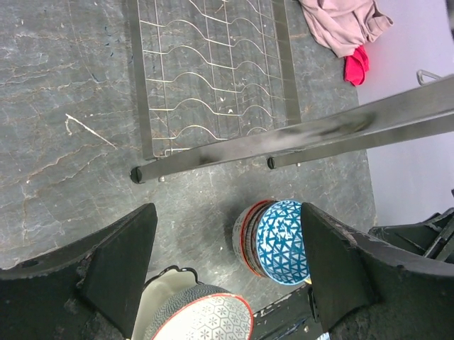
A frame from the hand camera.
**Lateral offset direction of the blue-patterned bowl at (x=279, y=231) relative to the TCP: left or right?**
The blue-patterned bowl at (x=279, y=231)? right.

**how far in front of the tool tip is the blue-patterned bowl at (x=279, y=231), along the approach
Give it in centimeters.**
About 9.7 centimeters along the axis.

